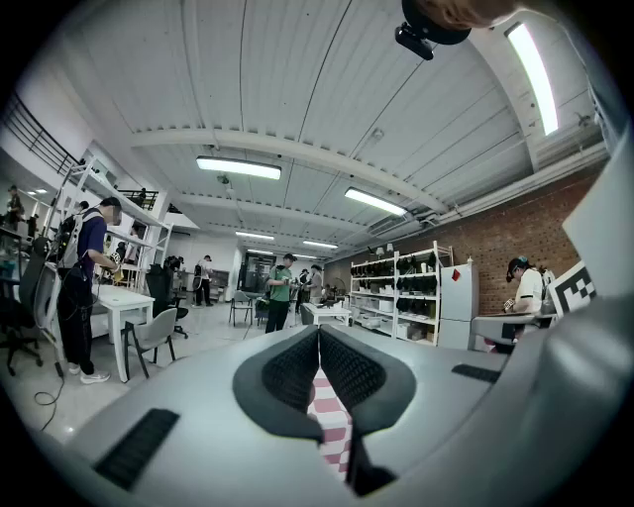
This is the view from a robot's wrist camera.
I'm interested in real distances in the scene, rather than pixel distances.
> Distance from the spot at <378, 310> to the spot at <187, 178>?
5.14 m
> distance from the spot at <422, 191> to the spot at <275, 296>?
3.17 m
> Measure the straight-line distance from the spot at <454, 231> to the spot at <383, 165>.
2.03 m
